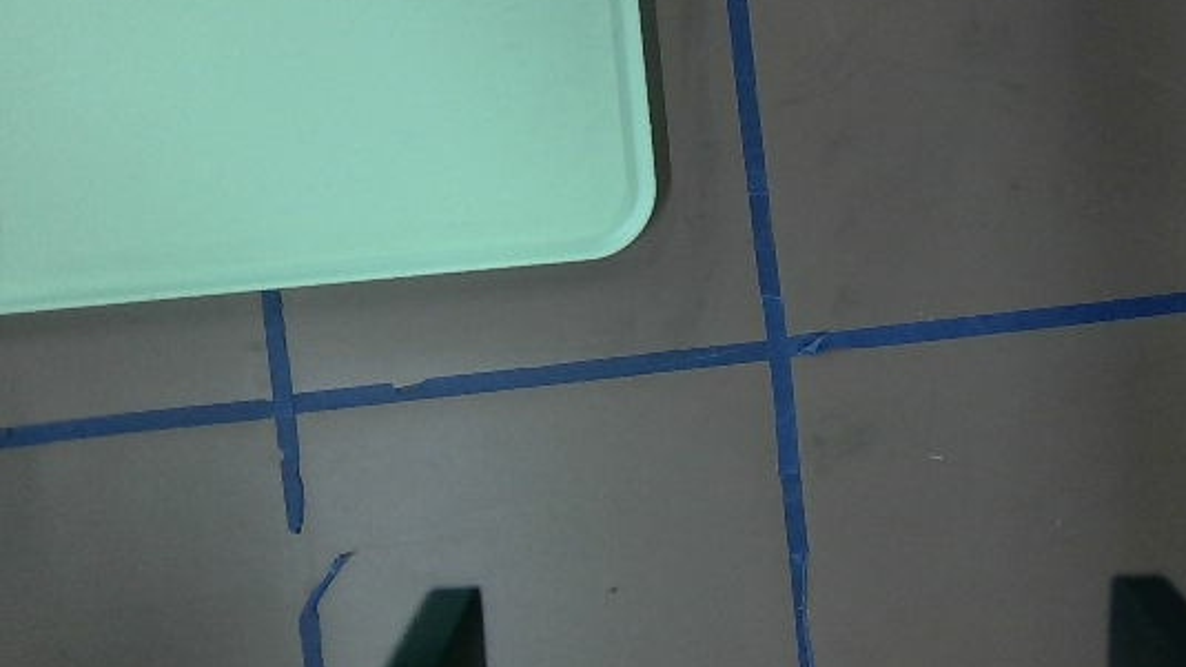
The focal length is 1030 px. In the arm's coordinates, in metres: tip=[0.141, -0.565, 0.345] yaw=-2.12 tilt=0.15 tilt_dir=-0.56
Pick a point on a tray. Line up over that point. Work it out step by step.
Tray: pixel (322, 21)
Where the gripper would land: (744, 387)
Offset right in the picture ≈ -0.202 m
Offset up in the picture ≈ 0.183 m
Picture right, in the arm's axes = (cos(yaw), sin(yaw)) = (cos(-2.12), sin(-2.12)) = (-0.522, -0.853)
Picture up, in the arm's axes = (-sin(yaw), cos(yaw)) = (0.853, -0.522)
Move = offset right * picture right + offset up * picture up = -0.202 * (-0.522, -0.853) + 0.183 * (0.853, -0.522) = (0.262, 0.077) m
New position = tip + move = (0.141, -0.565) + (0.262, 0.077) = (0.403, -0.488) m
Distance to move = sqrt(0.262^2 + 0.077^2) = 0.273 m
Lined up before moving (within 0.02 m)? 0.273 >= 0.02, so no
